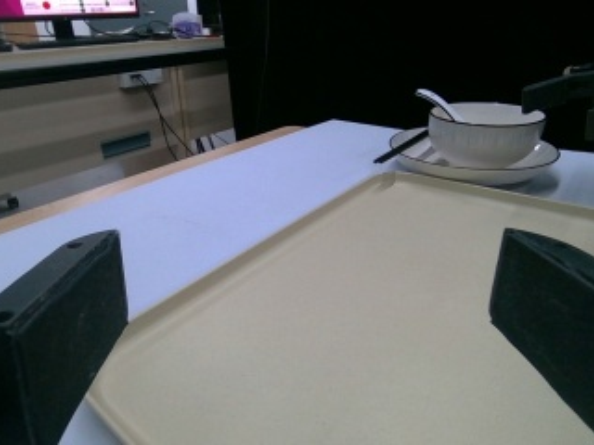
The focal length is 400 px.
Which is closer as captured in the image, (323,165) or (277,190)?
(277,190)

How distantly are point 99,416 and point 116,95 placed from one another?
4.666 ft

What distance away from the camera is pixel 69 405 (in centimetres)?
6.4

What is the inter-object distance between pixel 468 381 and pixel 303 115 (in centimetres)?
110.0

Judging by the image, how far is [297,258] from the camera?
0.32 meters

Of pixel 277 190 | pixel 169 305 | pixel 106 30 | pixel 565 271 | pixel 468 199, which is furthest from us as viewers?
pixel 106 30

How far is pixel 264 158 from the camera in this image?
557 millimetres

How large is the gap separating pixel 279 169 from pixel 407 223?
20.0cm

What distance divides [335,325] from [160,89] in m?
1.48

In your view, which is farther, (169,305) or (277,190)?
(277,190)

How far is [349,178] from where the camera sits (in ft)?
1.58

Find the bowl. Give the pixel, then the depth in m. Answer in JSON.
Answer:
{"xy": [487, 132], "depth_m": 0.409}

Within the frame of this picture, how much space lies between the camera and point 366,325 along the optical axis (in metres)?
0.25

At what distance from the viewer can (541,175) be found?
479 millimetres

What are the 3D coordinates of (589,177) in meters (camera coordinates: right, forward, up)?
(0.320, 0.468, 0.050)

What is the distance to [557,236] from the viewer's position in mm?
347

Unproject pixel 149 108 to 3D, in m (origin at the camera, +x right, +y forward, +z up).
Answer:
(-0.563, 1.492, 0.435)

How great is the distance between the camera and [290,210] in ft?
1.32

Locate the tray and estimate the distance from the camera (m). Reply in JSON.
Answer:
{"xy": [388, 306], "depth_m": 0.267}

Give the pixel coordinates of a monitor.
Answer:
(56,8)
